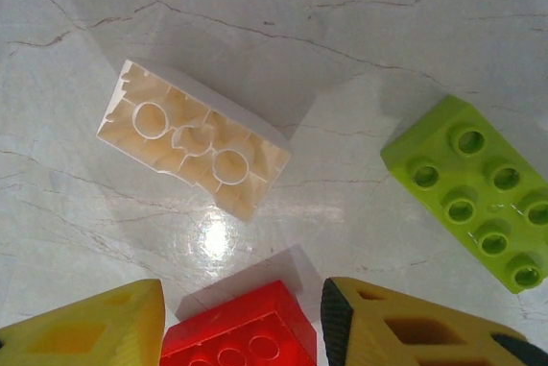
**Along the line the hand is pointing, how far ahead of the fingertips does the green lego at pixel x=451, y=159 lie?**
1.5 in

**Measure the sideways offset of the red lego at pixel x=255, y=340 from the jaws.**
0.2 in right

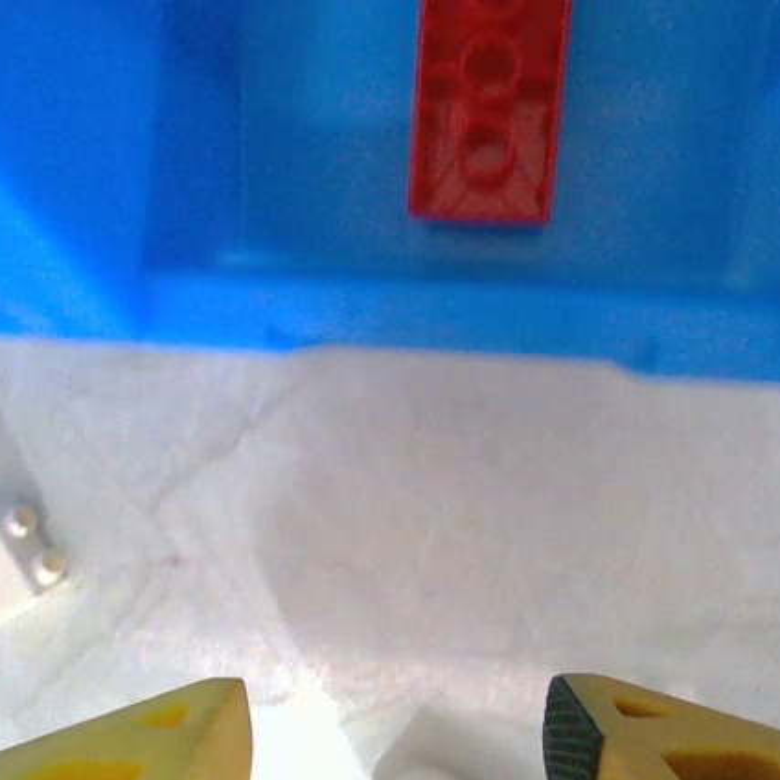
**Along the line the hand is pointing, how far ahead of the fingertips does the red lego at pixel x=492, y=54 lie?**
4.3 in

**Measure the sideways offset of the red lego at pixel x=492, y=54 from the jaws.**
0.8 in right

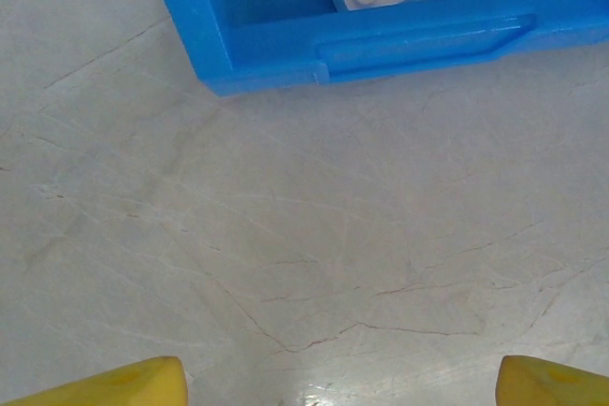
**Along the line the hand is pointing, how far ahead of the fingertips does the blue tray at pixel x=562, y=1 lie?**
3.5 in

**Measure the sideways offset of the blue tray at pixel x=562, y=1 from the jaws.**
2.9 in right

